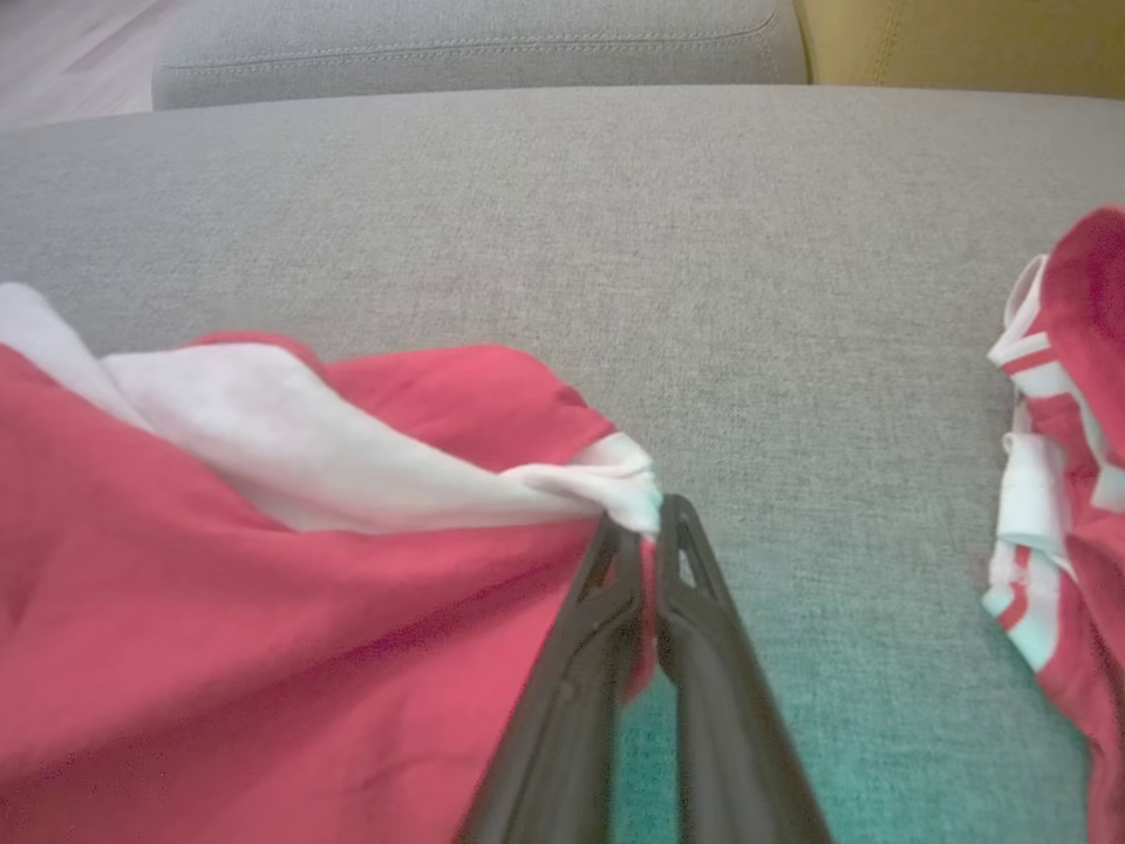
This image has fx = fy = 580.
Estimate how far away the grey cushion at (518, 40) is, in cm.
47.7
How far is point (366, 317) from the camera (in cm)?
18.5
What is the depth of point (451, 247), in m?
0.20
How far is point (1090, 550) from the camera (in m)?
0.12
